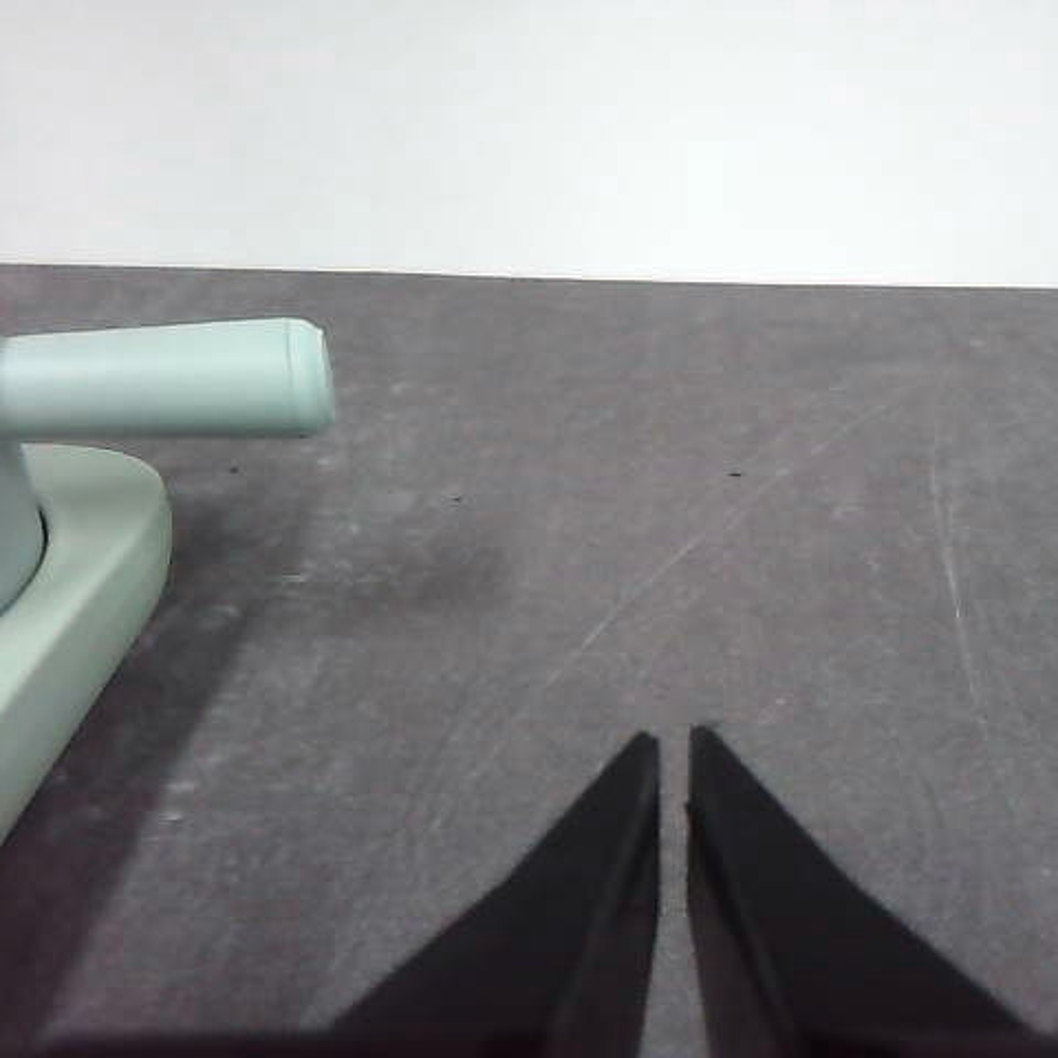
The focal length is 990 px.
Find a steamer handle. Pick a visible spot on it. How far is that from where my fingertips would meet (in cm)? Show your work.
Where the fingertips would meet: at (677, 764), depth ≈ 12.3 cm
Steamer handle: at (157, 378), depth ≈ 25.3 cm
Forward = object depth - fingertip depth = 25.3 - 12.3 = 13.0 cm
Right of the fingertips ≈ -13.1 cm
Down from the fingertips ≈ -6.7 cm
Straight-line distance = √(forward² + right² + down²) = √(13.0² + (-13.1)² + (-6.7)²) = 19.6 cm
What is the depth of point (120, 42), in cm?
61.6
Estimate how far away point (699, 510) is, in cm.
43.5
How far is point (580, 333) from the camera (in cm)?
61.4
